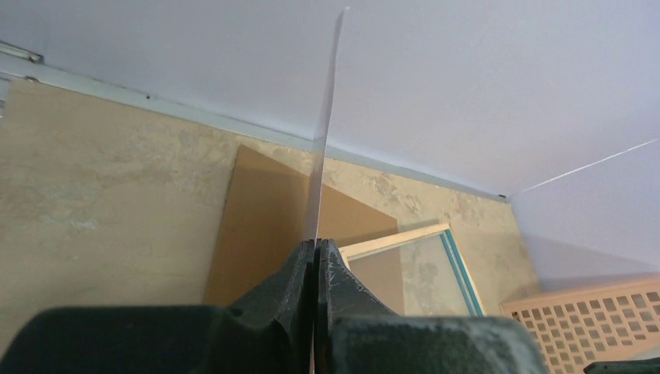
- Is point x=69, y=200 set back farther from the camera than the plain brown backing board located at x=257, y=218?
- nope
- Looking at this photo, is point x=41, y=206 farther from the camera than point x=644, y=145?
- nope
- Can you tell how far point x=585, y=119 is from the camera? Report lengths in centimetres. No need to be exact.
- 66cm
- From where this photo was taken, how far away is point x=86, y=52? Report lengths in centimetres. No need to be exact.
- 33cm
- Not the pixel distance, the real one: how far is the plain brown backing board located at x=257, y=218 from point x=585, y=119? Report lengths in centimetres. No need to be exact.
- 67cm
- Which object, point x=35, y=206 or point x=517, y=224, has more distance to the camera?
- point x=517, y=224
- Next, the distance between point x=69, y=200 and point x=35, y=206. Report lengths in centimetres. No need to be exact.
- 2cm
